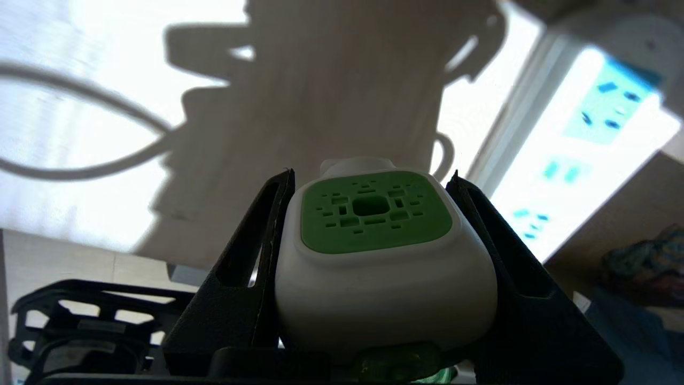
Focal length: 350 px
Q1. Farther one, the surface at x=280, y=264 or the surface at x=619, y=102?
A1. surface at x=619, y=102

Q2. Tell me if the surface at x=531, y=115 is farther away than the surface at x=134, y=93.
A2. yes

Q3. Tell me how far into the scene the surface at x=93, y=140 sits, measured from the camera. (Unit: inches) Digits only.
A3. 5.9

Q4. For this image, determine the depth of the surface at x=401, y=72. (Unit: inches) Digits only.
A4. 6.1

Q5. How far does the surface at x=498, y=47 lie from the point of view of this shot in inches? Digits only.
A5. 6.0

